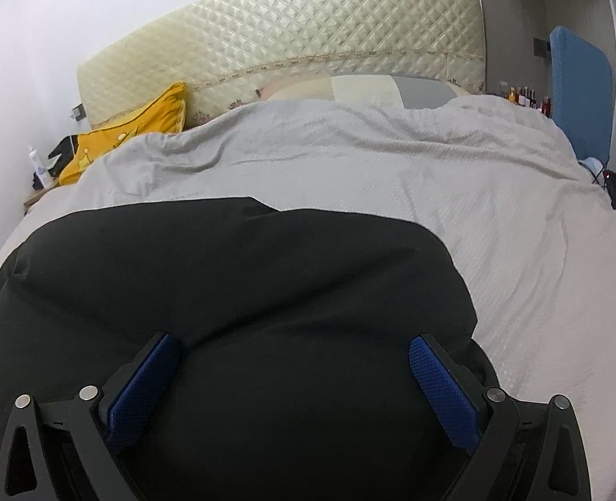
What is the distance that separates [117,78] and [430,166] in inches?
47.00

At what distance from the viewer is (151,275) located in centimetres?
12.3

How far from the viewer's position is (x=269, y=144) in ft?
1.597

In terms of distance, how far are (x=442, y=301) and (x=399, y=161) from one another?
32.4cm

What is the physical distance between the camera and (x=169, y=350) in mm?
100

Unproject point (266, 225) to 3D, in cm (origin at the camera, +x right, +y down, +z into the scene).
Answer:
(-2.1, -1.3, 13.6)

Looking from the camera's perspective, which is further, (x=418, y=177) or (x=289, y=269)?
(x=418, y=177)

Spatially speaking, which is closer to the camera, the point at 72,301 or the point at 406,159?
the point at 72,301

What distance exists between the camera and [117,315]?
0.114 m

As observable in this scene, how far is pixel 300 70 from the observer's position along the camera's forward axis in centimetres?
79.1

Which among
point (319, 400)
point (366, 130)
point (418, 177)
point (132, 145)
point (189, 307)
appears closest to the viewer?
point (319, 400)

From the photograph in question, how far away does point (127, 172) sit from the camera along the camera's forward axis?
0.482 metres

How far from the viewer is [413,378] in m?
0.102

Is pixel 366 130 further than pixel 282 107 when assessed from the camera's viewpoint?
No

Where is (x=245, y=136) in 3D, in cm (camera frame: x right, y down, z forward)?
(-12.0, -22.4, 49.8)

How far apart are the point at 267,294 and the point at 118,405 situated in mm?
78

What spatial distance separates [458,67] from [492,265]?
897 millimetres

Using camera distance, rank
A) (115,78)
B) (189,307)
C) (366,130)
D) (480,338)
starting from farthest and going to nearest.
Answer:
1. (115,78)
2. (366,130)
3. (480,338)
4. (189,307)

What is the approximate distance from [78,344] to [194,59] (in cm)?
103.1

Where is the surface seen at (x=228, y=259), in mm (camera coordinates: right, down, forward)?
(-38, 4, 127)

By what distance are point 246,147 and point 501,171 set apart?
1.506 ft

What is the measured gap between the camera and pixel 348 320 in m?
0.116

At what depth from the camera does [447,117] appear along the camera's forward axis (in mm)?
438
